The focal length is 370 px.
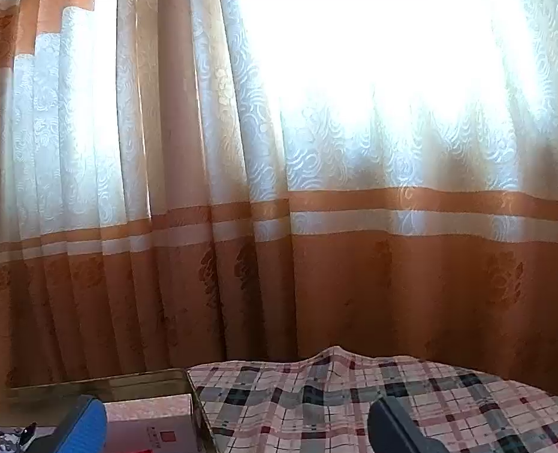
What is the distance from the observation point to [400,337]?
50.5 centimetres

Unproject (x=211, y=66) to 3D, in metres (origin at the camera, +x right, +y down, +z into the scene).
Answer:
(-0.114, -0.302, 0.634)

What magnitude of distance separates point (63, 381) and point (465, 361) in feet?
3.77

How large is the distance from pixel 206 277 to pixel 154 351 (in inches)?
9.46

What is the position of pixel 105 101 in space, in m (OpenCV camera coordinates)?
(-0.397, -0.318, 0.780)

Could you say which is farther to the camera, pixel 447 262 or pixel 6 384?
pixel 6 384

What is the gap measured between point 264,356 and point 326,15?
62.3cm

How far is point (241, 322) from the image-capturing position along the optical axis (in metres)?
0.66

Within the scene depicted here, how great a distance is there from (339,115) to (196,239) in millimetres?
327

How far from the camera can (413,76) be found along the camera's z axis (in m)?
0.50

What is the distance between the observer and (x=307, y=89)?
21.91 inches

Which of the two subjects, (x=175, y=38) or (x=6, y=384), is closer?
(x=175, y=38)

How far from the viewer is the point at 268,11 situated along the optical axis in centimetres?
57.9

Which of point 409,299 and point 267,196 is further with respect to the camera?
point 267,196

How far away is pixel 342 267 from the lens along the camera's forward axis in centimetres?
57.7

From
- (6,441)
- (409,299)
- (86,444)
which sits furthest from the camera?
(409,299)

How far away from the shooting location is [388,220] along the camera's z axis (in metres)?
0.53

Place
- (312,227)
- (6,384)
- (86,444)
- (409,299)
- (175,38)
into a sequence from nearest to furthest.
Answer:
(86,444) < (409,299) < (312,227) < (175,38) < (6,384)

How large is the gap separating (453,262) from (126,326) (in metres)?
0.70

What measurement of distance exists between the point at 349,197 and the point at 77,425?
0.54 m

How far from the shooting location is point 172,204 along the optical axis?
0.64 metres

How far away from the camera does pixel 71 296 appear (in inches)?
35.48

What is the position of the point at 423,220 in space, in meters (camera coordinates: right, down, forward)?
(0.200, -0.015, 0.485)
